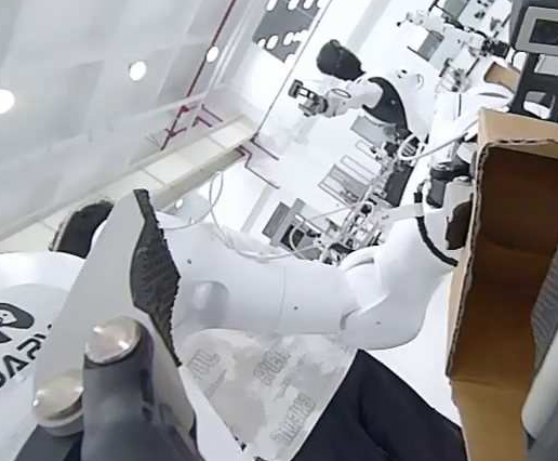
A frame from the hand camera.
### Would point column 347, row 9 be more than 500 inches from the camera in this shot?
no

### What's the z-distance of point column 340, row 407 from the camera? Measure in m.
1.373 metres

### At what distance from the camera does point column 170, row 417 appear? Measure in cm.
8.6 centimetres

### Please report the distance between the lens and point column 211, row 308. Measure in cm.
60.9 centimetres

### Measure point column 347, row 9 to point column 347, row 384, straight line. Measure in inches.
242.6 inches

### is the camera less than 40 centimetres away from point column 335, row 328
no

